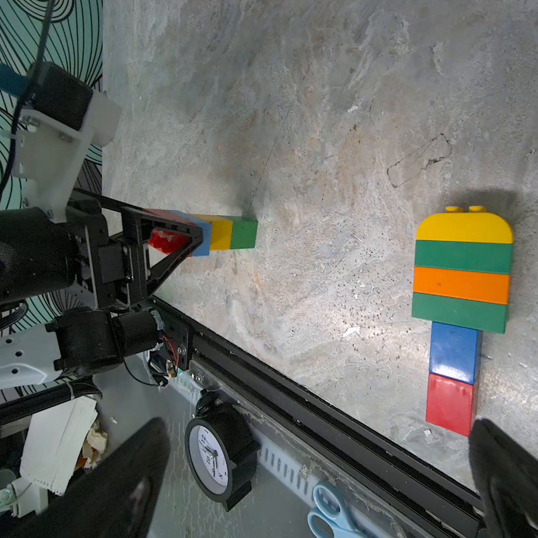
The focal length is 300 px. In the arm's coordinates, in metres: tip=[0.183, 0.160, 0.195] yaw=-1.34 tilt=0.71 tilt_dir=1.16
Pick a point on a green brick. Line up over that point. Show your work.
Green brick: at (461, 312)
Going straight down, the gripper lands at: (440, 326)
Error right in the image ≈ 0.014 m
Error up in the image ≈ 0.011 m
Image right, in the arm's axes = (cos(yaw), sin(yaw)) = (cos(-1.34), sin(-1.34)) = (0.229, -0.973)
Image up, in the arm's axes = (-sin(yaw), cos(yaw)) = (0.973, 0.229)
Move = error right × image right + error up × image up = 0.014 × (0.229, -0.973) + 0.011 × (0.973, 0.229) = (0.014, -0.011) m
New position = tip + move = (0.183, 0.160) + (0.014, -0.011) = (0.197, 0.149) m
Distance to move = √(0.014² + (-0.011)²) = 0.018 m
Lined up before moving (within 0.02 m)? 0.018 < 0.02, so yes
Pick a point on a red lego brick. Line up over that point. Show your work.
Red lego brick: at (452, 396)
Going straight down, the gripper lands at: (440, 326)
Error right in the image ≈ 0.009 m
Error up in the image ≈ -0.049 m
Image right, in the arm's axes = (cos(yaw), sin(yaw)) = (cos(-1.34), sin(-1.34)) = (0.229, -0.973)
Image up, in the arm's axes = (-sin(yaw), cos(yaw)) = (0.973, 0.229)
Move = error right × image right + error up × image up = 0.009 × (0.229, -0.973) + (-0.049) × (0.973, 0.229) = (-0.046, -0.020) m
New position = tip + move = (0.183, 0.160) + (-0.046, -0.020) = (0.137, 0.140) m
Distance to move = √((-0.046)² + (-0.020)²) = 0.050 m
Lined up before moving (within 0.02 m)? 0.050 ≥ 0.02, so no
